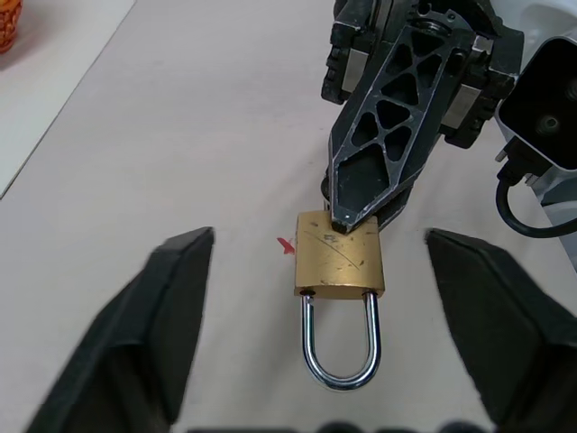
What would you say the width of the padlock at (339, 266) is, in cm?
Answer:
approximately 2.1 cm
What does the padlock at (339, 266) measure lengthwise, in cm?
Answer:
approximately 4.1 cm
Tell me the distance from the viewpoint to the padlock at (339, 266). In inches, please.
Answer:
approximately 3.9 in
